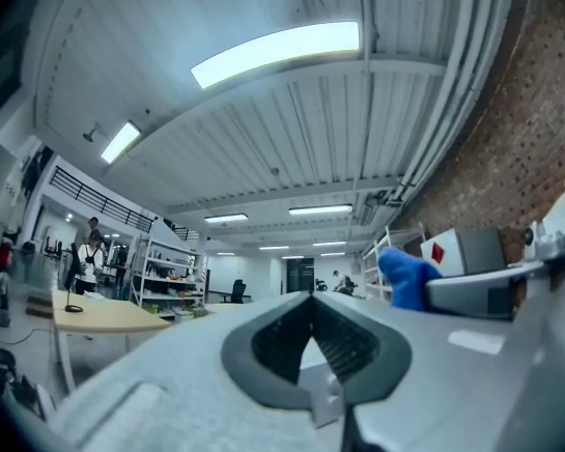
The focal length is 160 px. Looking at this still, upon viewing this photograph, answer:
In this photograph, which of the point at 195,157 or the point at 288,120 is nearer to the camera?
the point at 288,120

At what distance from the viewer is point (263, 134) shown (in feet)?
5.58

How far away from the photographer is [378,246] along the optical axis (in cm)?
266.0

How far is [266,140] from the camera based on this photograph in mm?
1793

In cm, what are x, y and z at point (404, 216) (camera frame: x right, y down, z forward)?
(243.9, -17.0, 255.3)

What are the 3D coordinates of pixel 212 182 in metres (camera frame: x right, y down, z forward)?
(-1.313, -0.775, 2.732)

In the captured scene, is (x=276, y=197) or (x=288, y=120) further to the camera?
(x=276, y=197)

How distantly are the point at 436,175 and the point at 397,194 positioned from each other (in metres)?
0.67

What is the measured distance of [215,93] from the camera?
1115mm

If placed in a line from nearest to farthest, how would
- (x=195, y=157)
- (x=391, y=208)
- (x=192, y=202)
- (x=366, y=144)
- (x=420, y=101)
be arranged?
(x=420, y=101), (x=366, y=144), (x=195, y=157), (x=391, y=208), (x=192, y=202)

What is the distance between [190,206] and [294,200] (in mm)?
2526

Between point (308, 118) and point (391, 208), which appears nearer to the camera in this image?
point (308, 118)

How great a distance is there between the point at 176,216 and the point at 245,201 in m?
2.33

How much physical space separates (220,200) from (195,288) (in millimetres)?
2935

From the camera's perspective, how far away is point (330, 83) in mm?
1048

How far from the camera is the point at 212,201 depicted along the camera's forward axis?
11.080 ft

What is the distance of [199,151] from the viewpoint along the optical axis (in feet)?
6.51

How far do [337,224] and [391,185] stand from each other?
2082mm

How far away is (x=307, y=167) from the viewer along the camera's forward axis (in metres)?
2.24

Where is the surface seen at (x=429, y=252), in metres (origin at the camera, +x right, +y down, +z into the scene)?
(1.282, 0.260, 1.014)

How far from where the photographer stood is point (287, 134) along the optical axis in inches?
66.19

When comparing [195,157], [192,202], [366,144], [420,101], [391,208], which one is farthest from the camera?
[192,202]

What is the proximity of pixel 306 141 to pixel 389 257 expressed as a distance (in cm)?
196.3
